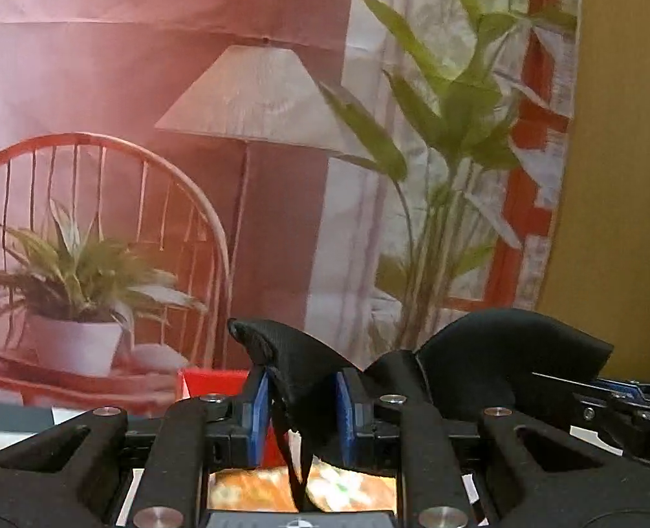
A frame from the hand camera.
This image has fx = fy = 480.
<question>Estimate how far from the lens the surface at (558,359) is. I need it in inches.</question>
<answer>The surface at (558,359) sits about 8.0 in away.</answer>
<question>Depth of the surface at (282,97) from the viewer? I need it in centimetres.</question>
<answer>Close to 57.5 cm.</answer>
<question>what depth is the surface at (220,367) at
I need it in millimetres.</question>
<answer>That's 668 mm.</answer>
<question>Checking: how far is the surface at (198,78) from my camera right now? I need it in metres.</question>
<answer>It's 0.543 m away.</answer>
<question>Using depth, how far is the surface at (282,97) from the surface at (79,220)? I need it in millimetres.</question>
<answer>Best guess: 299 mm.</answer>
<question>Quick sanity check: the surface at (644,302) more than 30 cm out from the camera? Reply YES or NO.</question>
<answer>YES</answer>
